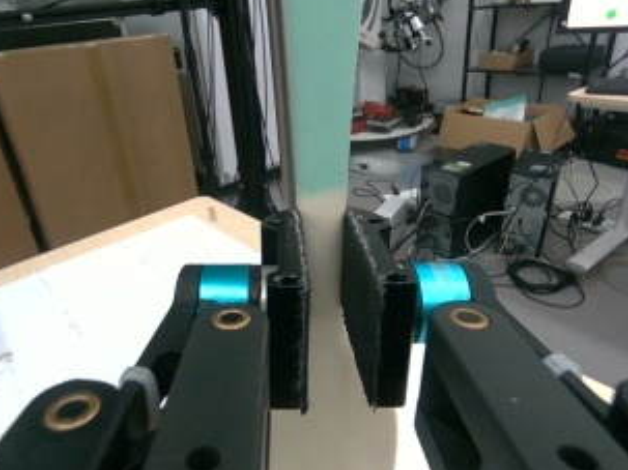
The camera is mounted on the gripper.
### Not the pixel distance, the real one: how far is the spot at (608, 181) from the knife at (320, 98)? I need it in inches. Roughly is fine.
107 in

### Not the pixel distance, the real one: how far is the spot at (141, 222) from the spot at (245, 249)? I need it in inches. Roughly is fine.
10 in

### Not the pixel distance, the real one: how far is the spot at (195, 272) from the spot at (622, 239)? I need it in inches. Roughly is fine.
80 in

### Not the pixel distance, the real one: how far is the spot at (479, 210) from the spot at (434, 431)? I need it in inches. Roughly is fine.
72 in

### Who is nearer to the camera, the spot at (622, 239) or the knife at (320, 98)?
the knife at (320, 98)

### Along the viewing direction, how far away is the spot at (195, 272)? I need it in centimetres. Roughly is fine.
9 cm

